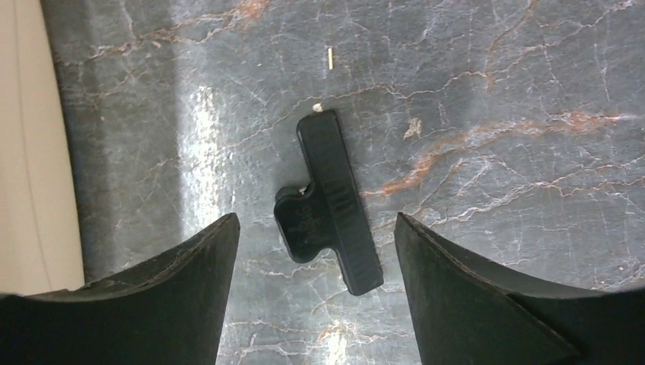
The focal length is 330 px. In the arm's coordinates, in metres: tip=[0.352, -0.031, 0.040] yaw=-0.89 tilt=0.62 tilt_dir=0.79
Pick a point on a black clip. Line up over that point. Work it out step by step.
Black clip: pixel (321, 220)
Spot straight below the gripper: (320, 207)
Gap right in the picture ≈ 0.001 m
Gap up in the picture ≈ -0.007 m
Picture right, in the arm's axes = (cos(yaw), sin(yaw)) = (cos(-0.89), sin(-0.89)) = (0.629, -0.777)
Picture up, in the arm's axes = (-sin(yaw), cos(yaw)) = (0.777, 0.629)
Move = gap right * picture right + gap up * picture up = 0.001 * (0.629, -0.777) + (-0.007) * (0.777, 0.629) = (-0.005, -0.005) m
Goal = tip + move = (0.352, -0.031) + (-0.005, -0.005) = (0.347, -0.036) m
Length of the move = sqrt((-0.005)^2 + (-0.005)^2) = 0.007 m
Lined up to begin with (within 0.02 m)? 0.007 < 0.02, so yes
